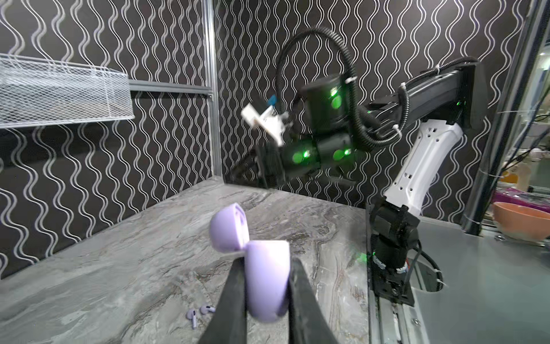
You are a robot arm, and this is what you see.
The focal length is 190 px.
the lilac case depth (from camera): 8 centimeters
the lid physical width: 2 centimeters
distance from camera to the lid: 9 centimeters
